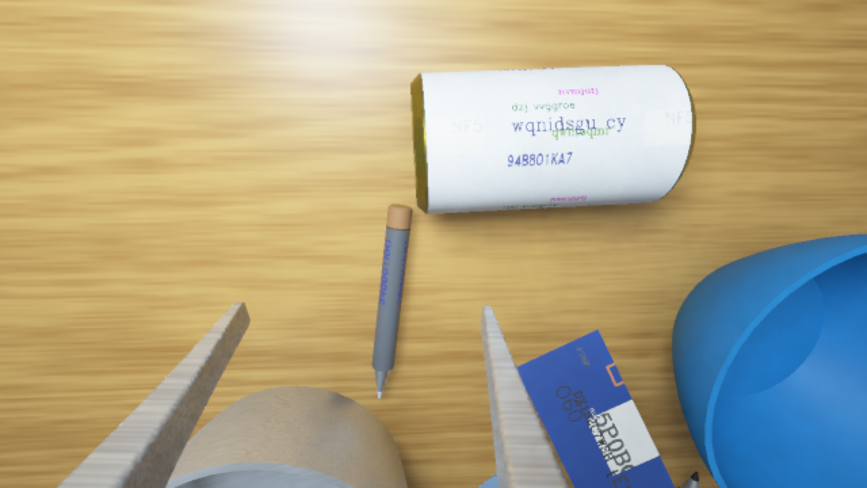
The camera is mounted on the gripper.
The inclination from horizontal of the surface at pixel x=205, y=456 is 87 degrees.
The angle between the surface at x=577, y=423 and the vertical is 76 degrees.
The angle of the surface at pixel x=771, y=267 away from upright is 18 degrees.
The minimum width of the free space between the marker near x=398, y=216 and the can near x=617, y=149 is 1 centimeter.
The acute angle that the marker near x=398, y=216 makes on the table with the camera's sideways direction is 82 degrees.
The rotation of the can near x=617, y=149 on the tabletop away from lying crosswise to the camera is 2 degrees.
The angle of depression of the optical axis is 74 degrees.
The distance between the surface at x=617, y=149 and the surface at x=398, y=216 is 11 centimeters.
